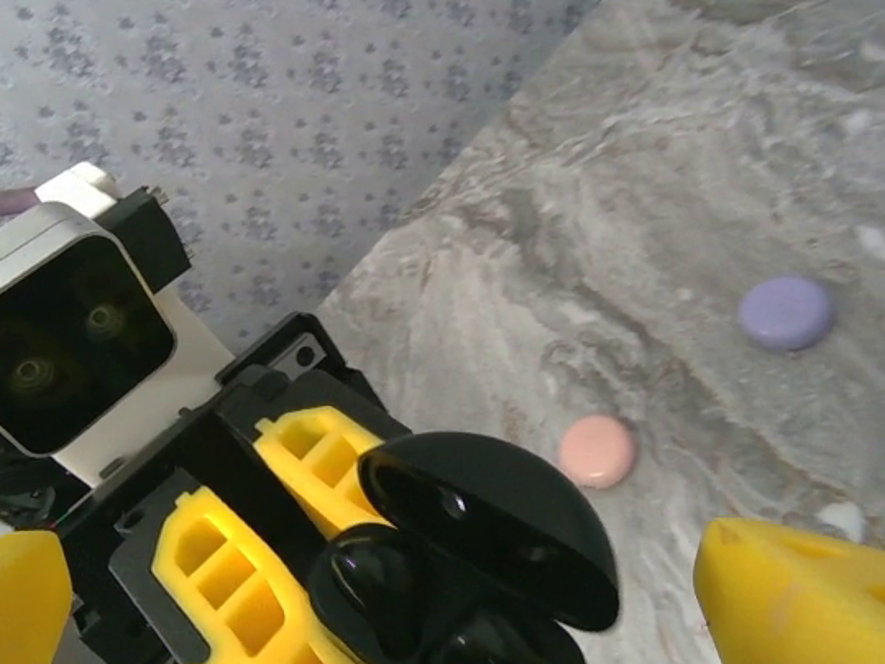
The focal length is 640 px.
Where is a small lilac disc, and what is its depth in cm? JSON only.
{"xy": [787, 314], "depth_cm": 38.8}
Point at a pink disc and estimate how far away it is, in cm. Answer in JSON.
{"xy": [596, 449], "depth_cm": 41.7}
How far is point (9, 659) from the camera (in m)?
0.080
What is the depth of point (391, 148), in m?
0.791
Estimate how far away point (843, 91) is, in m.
0.474
